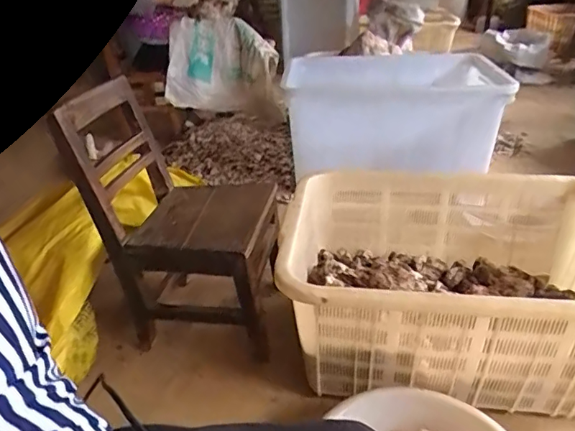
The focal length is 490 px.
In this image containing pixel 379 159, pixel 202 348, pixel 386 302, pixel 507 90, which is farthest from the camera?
pixel 379 159

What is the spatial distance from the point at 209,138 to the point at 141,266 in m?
0.96

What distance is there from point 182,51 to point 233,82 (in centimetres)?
22.0

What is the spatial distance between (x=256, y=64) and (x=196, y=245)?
1136mm

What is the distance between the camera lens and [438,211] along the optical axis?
109.2cm

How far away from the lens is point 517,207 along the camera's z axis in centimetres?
105.2

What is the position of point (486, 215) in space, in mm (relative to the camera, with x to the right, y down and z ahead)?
(462, 1, 1137)

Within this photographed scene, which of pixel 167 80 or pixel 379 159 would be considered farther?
pixel 167 80

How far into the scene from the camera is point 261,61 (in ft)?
5.90

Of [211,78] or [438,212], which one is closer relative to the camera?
[438,212]

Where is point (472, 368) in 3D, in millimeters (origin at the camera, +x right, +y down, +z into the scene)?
(297, 245, 784)

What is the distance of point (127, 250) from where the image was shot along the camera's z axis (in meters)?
0.90

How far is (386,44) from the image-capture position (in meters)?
1.98

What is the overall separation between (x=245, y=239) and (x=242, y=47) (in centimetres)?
117.6

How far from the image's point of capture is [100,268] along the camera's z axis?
105.0 cm

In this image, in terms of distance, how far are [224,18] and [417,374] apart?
1527 mm

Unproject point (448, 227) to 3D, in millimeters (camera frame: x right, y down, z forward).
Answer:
(361, 27, 1100)

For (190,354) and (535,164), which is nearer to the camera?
(190,354)

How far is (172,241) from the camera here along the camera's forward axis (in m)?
0.88

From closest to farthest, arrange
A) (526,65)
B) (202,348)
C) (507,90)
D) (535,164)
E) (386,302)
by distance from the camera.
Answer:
(386,302) → (202,348) → (507,90) → (535,164) → (526,65)

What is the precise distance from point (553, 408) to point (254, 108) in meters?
1.45

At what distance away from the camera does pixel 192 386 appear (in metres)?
1.00

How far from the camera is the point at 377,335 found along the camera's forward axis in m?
0.77
